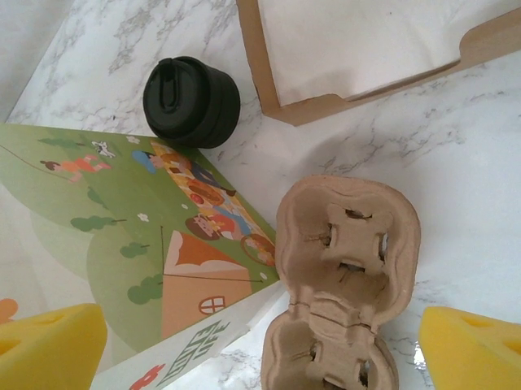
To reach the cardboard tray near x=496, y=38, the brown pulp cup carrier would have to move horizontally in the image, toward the right.
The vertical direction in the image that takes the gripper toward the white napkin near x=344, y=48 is up.
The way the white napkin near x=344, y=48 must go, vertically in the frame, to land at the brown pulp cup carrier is down.
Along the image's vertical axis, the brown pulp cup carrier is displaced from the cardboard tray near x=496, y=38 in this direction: down.
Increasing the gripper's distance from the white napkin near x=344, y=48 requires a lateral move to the left.
